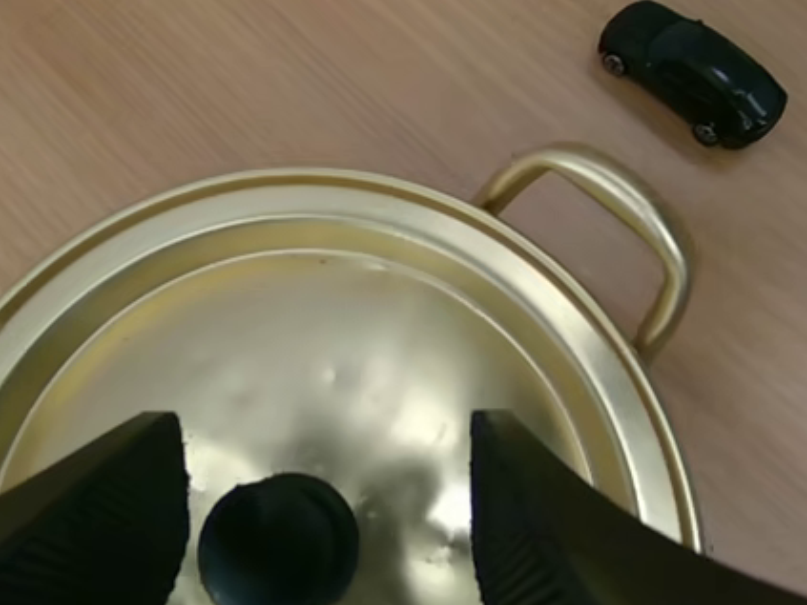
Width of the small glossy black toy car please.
That'd be about 1 inch.
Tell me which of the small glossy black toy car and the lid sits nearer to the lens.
It looks like the lid is nearer.
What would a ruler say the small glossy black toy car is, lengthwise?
About 3 inches, I think.
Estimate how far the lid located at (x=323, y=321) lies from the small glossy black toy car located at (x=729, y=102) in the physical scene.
It's about 6 inches.
